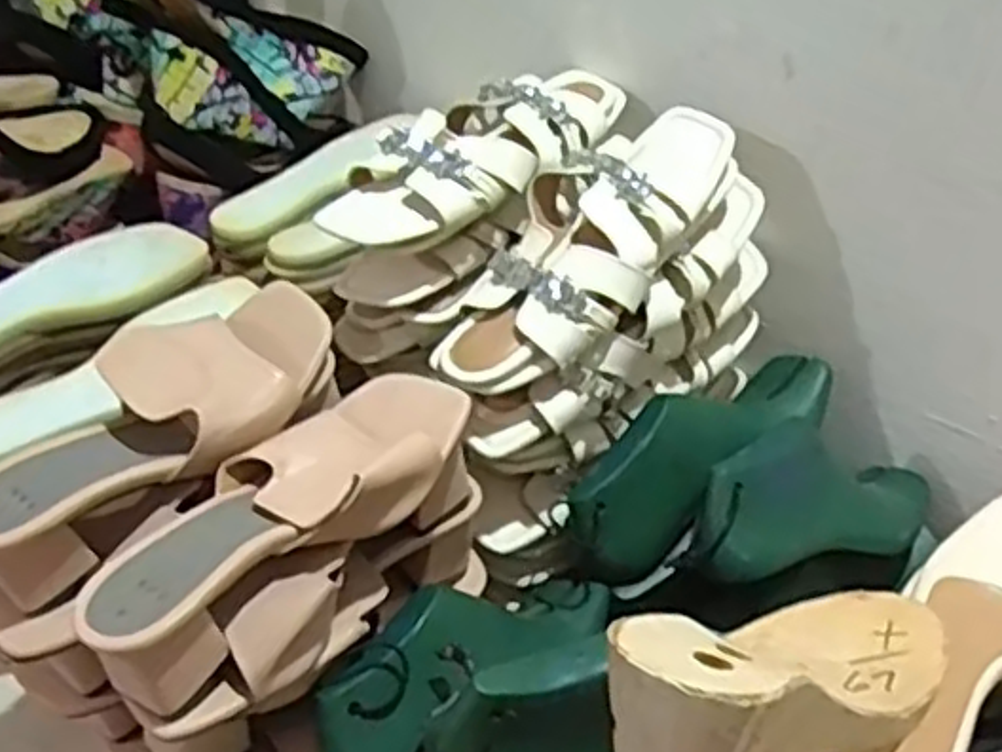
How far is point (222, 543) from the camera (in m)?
0.521
